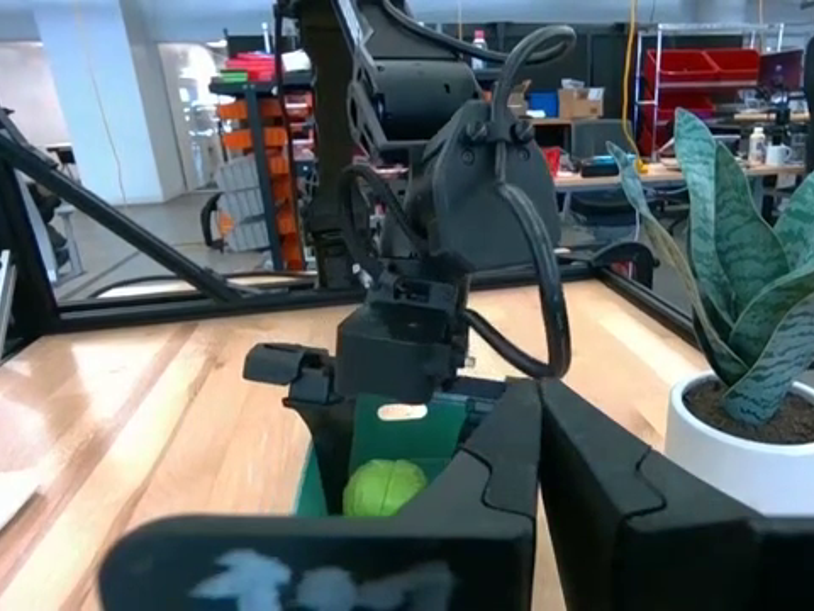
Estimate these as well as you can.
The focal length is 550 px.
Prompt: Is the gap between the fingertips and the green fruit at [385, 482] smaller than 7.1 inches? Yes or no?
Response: No.

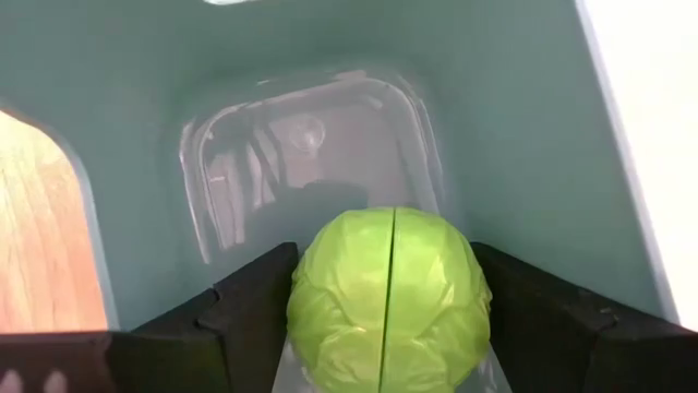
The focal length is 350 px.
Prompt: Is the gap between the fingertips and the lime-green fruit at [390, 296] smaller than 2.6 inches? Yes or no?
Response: Yes.

